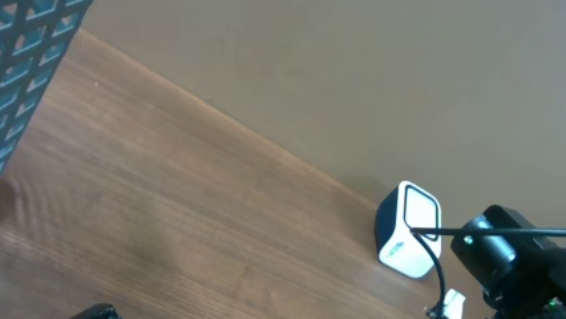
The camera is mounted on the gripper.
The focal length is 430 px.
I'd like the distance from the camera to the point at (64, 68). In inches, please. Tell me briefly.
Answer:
Depth: 22.2 in.
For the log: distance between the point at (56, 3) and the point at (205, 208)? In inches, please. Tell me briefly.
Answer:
It's about 11.7 in.
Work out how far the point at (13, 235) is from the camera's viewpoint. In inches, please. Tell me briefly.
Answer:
14.5 in, roughly.
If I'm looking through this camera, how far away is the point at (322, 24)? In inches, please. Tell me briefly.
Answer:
It's roughly 23.8 in from the lens.
